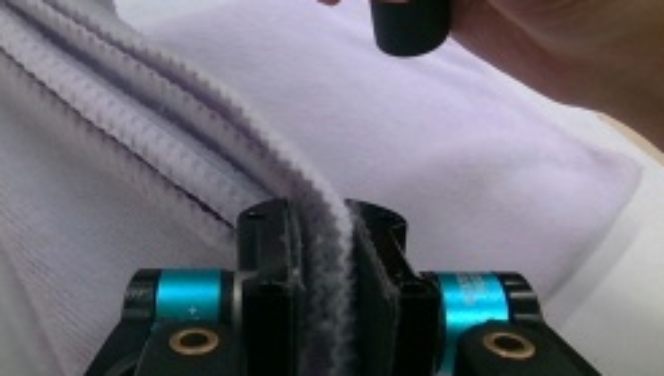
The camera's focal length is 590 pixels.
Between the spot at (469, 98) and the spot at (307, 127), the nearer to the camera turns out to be the spot at (307, 127).
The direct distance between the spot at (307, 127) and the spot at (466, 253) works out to 0.087 m.
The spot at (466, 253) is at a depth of 0.249 m.
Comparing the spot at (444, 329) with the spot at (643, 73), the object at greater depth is the spot at (643, 73).
